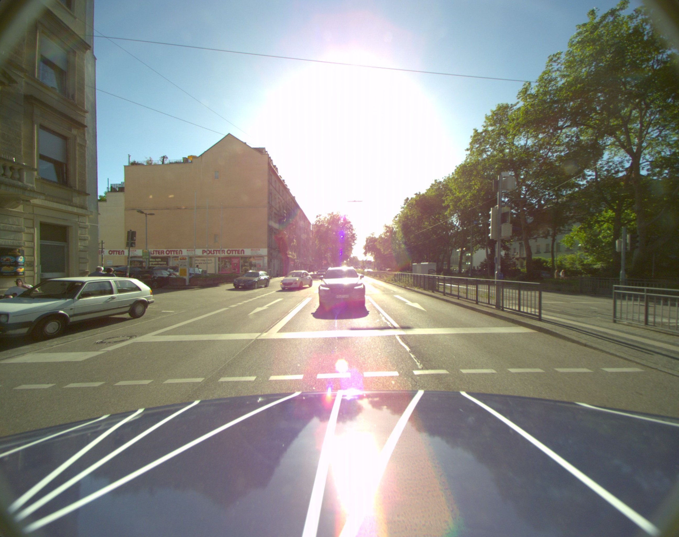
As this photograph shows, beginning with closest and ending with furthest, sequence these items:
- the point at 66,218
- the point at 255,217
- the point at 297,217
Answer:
the point at 66,218 < the point at 255,217 < the point at 297,217

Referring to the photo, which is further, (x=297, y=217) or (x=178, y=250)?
(x=297, y=217)

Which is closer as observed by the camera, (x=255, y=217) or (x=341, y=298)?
(x=341, y=298)

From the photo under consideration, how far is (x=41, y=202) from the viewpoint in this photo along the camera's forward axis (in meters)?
8.00

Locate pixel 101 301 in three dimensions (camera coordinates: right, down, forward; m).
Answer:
(-7.00, 0.90, 6.99)

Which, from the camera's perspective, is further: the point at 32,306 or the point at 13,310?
the point at 32,306

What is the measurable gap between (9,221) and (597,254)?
56.3m

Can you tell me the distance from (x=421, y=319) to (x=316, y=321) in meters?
3.35

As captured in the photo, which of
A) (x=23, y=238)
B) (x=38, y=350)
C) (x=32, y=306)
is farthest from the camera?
(x=23, y=238)

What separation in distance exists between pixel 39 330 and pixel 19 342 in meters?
0.36

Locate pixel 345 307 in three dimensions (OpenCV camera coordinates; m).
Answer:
(0.20, 1.59, 10.54)

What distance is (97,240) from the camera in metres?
11.1

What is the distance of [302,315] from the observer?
8985 millimetres

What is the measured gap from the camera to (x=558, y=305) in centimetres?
990

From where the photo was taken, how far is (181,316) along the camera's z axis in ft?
30.7

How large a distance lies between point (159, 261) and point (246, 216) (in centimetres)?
1632

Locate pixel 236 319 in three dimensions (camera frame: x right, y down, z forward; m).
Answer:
(-3.75, 1.74, 8.56)

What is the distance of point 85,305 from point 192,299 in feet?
24.0

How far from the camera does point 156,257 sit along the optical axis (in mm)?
38649

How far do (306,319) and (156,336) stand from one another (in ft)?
13.8

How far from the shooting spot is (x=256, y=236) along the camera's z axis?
36900 mm

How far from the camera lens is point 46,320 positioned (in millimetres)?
5615

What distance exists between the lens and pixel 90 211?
10.7 m
